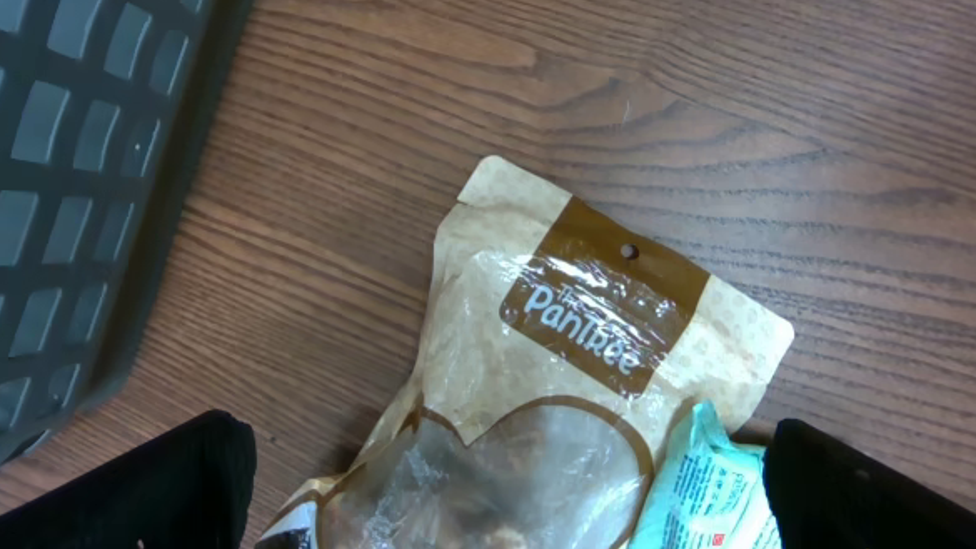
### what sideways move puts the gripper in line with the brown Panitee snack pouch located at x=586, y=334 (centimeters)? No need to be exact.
3 centimeters to the right.

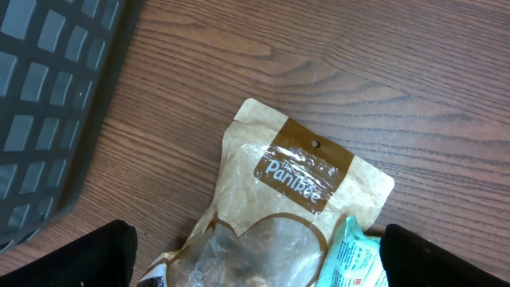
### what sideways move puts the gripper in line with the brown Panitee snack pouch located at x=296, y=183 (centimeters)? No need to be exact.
4 centimeters to the right.

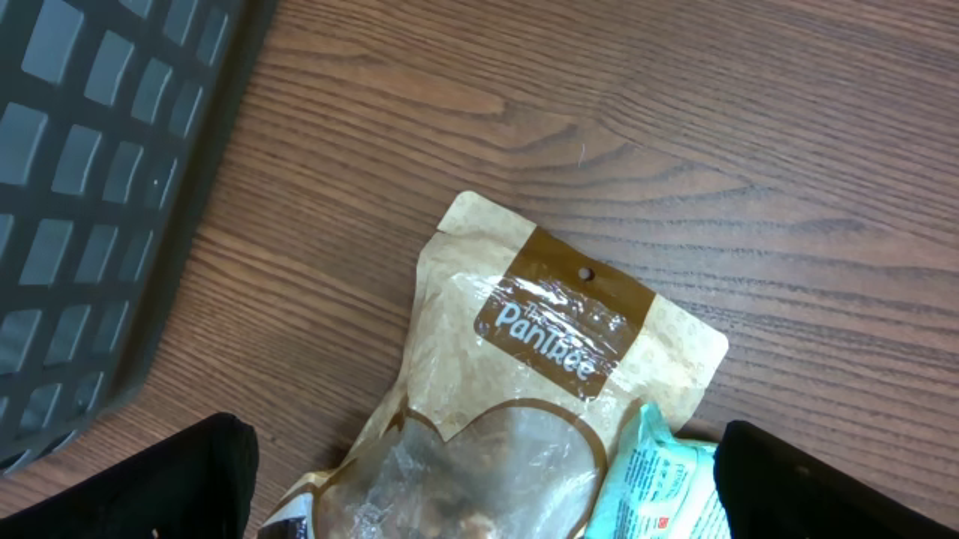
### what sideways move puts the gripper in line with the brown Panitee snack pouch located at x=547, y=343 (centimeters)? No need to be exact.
3 centimeters to the right.

